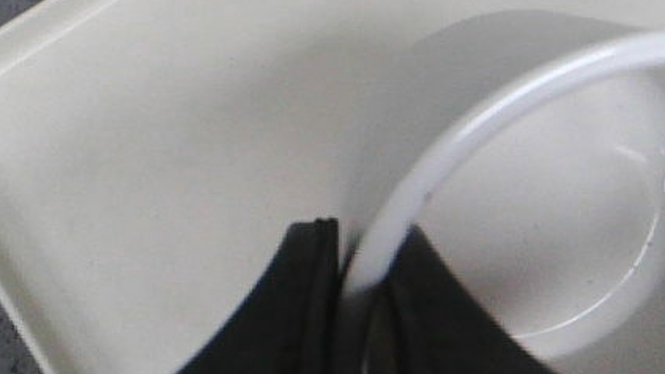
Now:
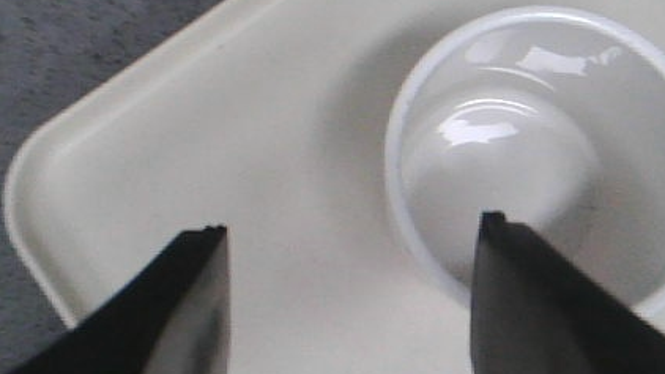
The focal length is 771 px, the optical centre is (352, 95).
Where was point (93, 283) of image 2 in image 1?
[17, 228]
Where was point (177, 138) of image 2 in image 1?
[121, 69]
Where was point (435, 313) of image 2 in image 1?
hidden
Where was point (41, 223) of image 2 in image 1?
out of view
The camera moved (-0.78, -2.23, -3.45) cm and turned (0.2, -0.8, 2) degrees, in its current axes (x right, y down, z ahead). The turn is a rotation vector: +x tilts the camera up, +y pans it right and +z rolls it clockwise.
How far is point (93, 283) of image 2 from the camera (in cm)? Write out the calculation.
Same point in image 1: (17, 228)
Lens distortion: small
Corrected for the turn = (17, 228) rotated by (-0.2, 0.8, -2) degrees = (34, 241)
Parallax in x = 34 - 93 = -59 px
Pixels from centre = 34 - 352 = -318 px
Depth = (focal length * move right - pixels from centre * move ahead) / parallax = (771 * (-0.78) - (-318) * (-3.45)) / (-59) = (-601.38 - 1097.1) / (-59) = -1698.48 / (-59) = 28.8 cm
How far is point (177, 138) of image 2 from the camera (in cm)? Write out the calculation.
Same point in image 1: (121, 69)
Lens distortion: small
Corrected for the turn = (121, 69) rotated by (-0.2, 0.8, -2) degrees = (132, 80)
Parallax in y = 80 - 138 = -58 px
Pixels from centre = 80 - 95 = -15 px
Depth = (focal length * move down - pixels from centre * move ahead) / parallax = (771 * (-2.23) - (-15) * (-3.45)) / (-58) = (-1719.33 - 51.75) / (-58) = -1771.08 / (-58) = 30.5 cm
